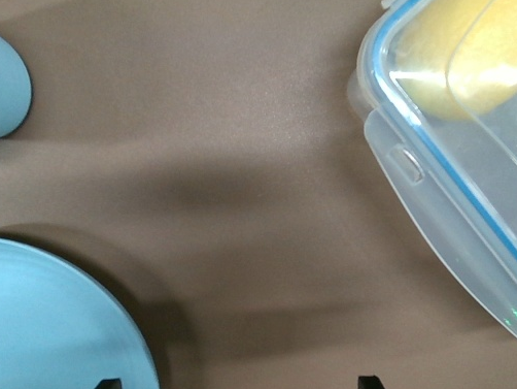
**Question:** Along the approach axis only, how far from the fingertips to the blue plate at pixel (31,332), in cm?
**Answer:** Approx. 8.2 cm.

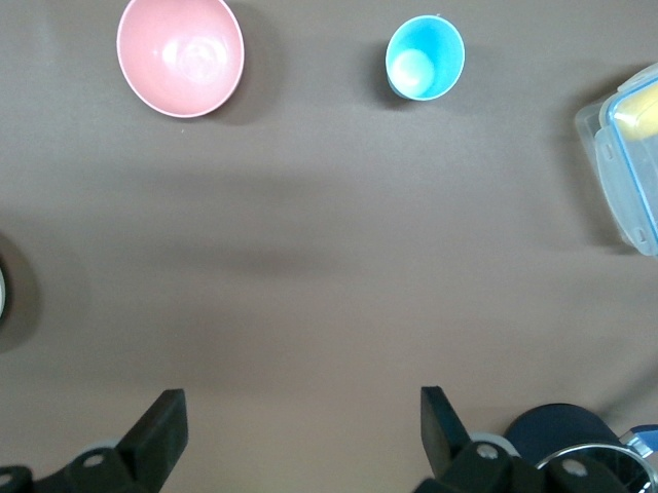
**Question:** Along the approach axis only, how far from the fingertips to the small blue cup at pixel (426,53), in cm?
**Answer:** Approx. 31.8 cm.

